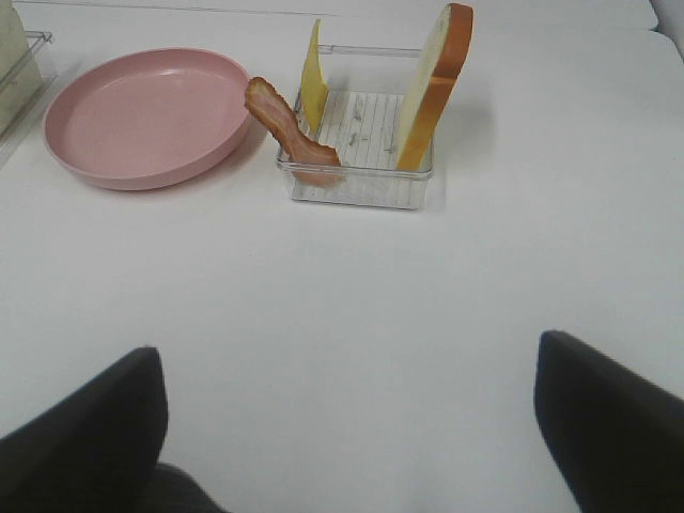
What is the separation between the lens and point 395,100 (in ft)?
1.88

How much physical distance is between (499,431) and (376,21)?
51.8cm

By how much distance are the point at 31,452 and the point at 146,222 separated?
0.41 metres

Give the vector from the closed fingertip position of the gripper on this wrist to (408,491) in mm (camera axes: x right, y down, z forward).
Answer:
(40, 121, 203)

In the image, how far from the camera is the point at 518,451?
33.7cm

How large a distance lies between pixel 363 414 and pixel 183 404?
0.12 metres

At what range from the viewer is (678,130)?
530mm

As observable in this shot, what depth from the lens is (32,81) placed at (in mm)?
592

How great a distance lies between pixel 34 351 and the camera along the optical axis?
393 mm

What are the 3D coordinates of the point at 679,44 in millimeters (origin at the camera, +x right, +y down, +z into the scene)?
(394, -226, 630)

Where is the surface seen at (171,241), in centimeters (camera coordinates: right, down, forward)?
(-14.5, 0.3, 45.6)

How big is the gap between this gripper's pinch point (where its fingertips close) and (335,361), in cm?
26.5

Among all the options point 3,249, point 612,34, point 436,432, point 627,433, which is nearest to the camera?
point 627,433

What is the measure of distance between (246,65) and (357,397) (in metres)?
0.42

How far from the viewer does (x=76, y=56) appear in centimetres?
64.3

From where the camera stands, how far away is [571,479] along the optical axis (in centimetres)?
10.6

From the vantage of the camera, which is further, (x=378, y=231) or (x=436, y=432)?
(x=378, y=231)

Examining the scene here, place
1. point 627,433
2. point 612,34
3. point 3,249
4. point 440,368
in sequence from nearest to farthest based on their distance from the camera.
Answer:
1. point 627,433
2. point 440,368
3. point 3,249
4. point 612,34

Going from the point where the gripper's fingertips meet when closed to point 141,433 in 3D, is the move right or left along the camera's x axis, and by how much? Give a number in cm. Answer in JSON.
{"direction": "left", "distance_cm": 3.9}

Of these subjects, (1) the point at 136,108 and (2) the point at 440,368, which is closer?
(2) the point at 440,368

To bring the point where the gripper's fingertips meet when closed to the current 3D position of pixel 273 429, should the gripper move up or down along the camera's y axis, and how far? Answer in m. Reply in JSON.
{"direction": "down", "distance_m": 0.094}

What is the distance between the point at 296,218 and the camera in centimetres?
46.9

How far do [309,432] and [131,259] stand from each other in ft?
0.69

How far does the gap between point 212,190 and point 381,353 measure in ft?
0.73

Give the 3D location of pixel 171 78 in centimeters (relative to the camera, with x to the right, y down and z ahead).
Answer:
(-18.9, -17.7, 59.9)

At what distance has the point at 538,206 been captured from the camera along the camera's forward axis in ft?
1.54
